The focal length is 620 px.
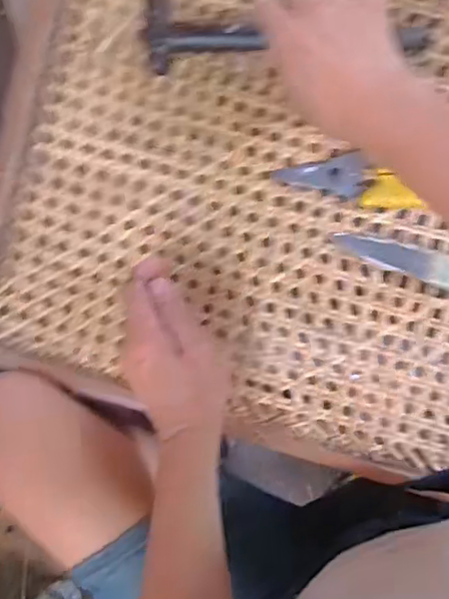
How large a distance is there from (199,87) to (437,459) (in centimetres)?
35.3

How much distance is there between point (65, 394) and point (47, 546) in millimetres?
126

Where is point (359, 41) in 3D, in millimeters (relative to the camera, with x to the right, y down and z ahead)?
(90, -168, 421)

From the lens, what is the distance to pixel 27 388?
1.724 ft

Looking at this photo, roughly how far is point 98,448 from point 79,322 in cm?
11.0

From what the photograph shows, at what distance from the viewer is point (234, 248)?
51.2 cm

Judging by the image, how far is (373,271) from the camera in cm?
48.9

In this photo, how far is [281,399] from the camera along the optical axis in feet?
1.65

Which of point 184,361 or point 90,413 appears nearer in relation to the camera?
point 184,361

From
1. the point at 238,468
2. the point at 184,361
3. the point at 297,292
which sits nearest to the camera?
the point at 184,361

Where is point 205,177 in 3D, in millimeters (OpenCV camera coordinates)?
(-13, -95, 518)

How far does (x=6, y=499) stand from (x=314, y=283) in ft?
0.99

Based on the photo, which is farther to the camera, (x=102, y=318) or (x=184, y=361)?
(x=102, y=318)

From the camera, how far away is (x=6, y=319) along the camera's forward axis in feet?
1.79

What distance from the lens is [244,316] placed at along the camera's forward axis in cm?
51.0

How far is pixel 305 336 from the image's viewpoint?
1.632ft

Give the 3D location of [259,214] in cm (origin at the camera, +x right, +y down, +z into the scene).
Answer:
(2.9, -6.5, 50.7)

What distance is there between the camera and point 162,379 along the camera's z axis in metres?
0.46

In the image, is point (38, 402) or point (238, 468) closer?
point (38, 402)

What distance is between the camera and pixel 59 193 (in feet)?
1.77

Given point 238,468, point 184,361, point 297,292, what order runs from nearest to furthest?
point 184,361 → point 297,292 → point 238,468

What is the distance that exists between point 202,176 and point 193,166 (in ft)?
0.03

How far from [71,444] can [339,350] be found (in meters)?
0.24
